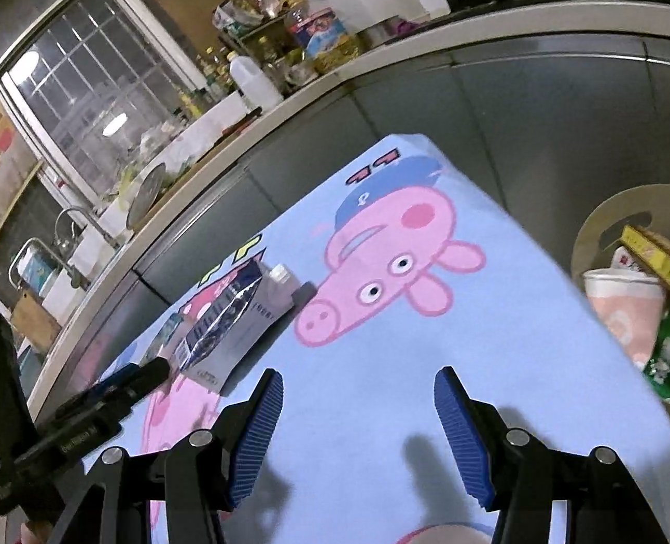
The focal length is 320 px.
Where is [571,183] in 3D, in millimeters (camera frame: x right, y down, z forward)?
(430, -175, 456)

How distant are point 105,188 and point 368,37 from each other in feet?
3.90

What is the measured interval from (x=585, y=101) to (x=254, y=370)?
1.855 ft

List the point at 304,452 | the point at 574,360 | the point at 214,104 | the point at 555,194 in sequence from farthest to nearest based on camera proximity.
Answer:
1. the point at 214,104
2. the point at 555,194
3. the point at 304,452
4. the point at 574,360

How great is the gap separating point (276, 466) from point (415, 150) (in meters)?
0.34

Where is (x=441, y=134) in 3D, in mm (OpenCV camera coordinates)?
(242, -327, 672)

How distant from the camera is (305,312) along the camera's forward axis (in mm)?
277

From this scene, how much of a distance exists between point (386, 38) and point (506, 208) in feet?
2.38

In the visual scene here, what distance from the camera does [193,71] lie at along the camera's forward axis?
106.4 centimetres

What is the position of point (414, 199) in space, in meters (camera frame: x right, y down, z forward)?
(0.074, -0.069, 0.289)

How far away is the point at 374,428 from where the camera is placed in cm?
17.0

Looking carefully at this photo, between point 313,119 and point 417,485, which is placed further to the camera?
point 313,119

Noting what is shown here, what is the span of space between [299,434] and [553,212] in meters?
0.64

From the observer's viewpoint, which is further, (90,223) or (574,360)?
(90,223)

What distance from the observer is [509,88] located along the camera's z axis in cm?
42.8

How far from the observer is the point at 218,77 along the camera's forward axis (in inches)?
43.27

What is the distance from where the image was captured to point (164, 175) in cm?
93.3

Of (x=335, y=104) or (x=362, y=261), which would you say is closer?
(x=362, y=261)

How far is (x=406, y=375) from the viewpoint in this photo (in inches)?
7.11

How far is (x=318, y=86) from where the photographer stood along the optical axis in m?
0.76

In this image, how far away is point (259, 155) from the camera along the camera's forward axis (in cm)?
76.5

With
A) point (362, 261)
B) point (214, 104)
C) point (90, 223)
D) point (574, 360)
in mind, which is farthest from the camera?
point (214, 104)

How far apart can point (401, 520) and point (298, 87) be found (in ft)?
3.81
